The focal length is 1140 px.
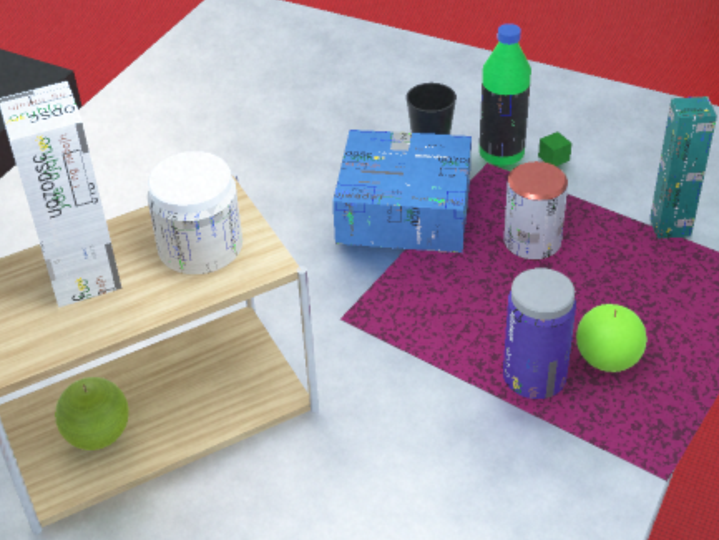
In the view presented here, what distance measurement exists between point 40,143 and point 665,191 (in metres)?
0.806

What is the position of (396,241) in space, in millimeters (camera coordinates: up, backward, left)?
(37, -1499, -48)

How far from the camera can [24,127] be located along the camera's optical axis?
3.286 ft

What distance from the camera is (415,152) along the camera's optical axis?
5.023 feet

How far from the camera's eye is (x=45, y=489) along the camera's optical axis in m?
1.239

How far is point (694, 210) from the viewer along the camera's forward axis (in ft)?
4.831

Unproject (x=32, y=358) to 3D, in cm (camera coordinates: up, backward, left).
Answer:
(-8.5, -109.2, 31.5)

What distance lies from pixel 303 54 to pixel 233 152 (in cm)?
27.1

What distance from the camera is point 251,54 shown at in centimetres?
185.4

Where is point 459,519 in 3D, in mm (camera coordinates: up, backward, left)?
(-259, -1213, -103)

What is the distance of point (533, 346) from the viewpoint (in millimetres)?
1255

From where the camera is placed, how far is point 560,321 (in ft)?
4.043

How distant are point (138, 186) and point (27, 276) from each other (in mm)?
465

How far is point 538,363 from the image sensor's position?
127.2 centimetres

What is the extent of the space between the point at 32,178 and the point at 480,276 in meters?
0.639

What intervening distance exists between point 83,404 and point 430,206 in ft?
1.642

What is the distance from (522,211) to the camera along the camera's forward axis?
1.430 metres
